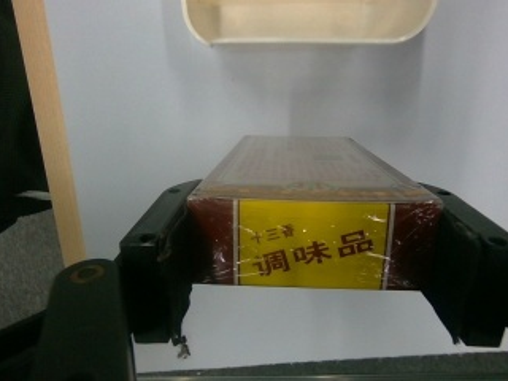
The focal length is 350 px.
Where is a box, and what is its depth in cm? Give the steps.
Location: (313, 218)
Endpoints: (191, 212), (438, 212)
Span in the image = 438 - 191 = 247 px
True span ≈ 5.8 cm
Distance = focal length · true span / span in the image = 350 · 5.8 / 247 = 8.2 cm
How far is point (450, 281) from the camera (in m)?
0.08
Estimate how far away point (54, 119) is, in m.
0.29
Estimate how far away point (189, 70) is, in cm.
27.5
